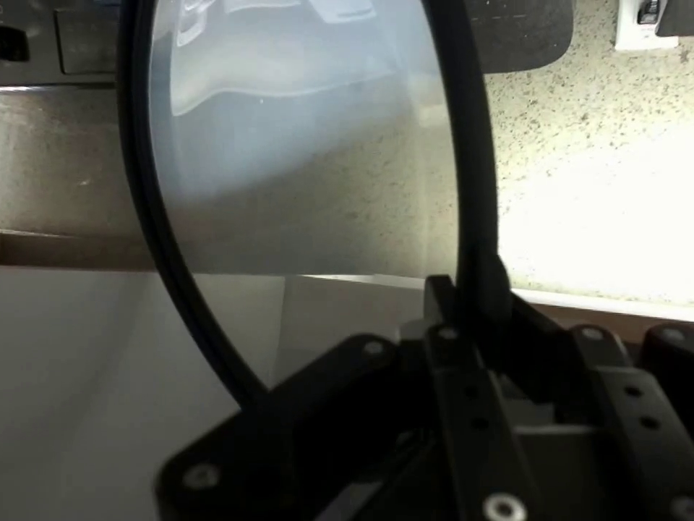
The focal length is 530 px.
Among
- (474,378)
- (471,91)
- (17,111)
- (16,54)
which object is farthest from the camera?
(17,111)

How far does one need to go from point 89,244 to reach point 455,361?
4.006 ft

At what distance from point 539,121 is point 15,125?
1131 millimetres

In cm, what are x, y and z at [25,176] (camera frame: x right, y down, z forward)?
(-72.7, -19.0, 124.8)

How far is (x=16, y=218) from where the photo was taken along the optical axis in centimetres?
127.0

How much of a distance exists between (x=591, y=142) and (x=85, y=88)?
787 mm

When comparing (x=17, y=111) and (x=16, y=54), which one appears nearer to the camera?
(x=16, y=54)

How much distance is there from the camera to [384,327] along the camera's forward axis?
1.513 ft

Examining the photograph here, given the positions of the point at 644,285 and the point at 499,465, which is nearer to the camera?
the point at 499,465

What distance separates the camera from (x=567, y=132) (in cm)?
78.5

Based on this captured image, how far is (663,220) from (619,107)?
178mm

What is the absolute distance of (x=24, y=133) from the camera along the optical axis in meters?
1.233

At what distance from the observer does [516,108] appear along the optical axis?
0.805 m

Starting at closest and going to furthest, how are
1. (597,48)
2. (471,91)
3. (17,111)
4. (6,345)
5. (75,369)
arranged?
(471,91)
(6,345)
(75,369)
(597,48)
(17,111)

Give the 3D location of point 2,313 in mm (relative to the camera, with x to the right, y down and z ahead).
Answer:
(-170, 26, 272)

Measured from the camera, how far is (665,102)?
73.9 centimetres

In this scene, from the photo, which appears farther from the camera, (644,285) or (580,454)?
(644,285)

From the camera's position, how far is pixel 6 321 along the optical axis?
10.74 inches

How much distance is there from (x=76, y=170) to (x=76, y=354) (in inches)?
40.89

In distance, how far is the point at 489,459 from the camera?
0.254 ft

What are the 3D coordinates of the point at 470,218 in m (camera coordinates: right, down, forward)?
(0.034, -0.011, 0.145)

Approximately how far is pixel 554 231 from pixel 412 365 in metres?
0.757

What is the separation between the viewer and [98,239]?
1201 millimetres
